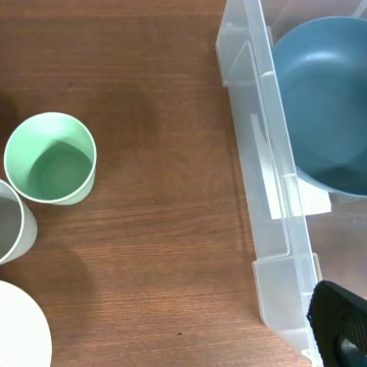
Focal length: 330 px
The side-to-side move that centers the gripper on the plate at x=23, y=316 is 11.8 cm left.
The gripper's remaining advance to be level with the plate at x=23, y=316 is 14.0 cm.
